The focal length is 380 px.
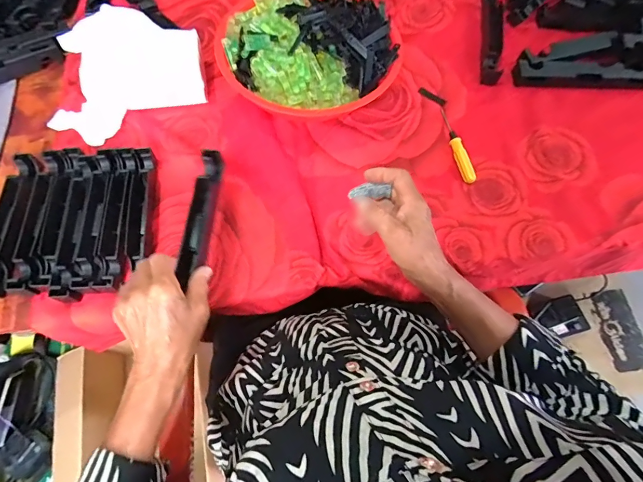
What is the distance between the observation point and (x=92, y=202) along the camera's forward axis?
474 millimetres

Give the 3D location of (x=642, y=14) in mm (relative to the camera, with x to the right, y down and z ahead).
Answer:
(474, -336, 600)

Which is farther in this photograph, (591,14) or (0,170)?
(591,14)

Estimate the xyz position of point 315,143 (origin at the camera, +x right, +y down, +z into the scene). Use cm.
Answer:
(-1.0, -13.9, 54.1)

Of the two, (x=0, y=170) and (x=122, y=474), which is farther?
(x=0, y=170)

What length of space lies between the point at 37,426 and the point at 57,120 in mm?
660

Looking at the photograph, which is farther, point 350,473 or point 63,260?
point 63,260

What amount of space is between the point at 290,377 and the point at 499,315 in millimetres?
220

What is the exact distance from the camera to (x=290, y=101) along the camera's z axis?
0.518 meters

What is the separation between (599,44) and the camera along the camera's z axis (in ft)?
2.111

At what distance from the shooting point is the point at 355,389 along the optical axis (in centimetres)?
29.8

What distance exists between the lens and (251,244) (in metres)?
0.482

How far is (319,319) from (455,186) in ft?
0.879

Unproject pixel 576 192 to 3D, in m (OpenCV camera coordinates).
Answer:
(0.349, -0.066, 0.549)

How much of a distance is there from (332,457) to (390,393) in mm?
74

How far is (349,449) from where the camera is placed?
0.247 metres

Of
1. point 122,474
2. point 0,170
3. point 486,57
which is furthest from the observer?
point 486,57

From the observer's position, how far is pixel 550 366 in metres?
0.374

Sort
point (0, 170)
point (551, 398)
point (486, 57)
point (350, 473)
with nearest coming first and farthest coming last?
point (350, 473) → point (551, 398) → point (0, 170) → point (486, 57)

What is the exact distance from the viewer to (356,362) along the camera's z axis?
0.356 metres

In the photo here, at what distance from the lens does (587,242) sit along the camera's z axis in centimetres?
51.9

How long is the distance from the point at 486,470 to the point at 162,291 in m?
0.267

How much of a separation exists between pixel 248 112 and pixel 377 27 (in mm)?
213
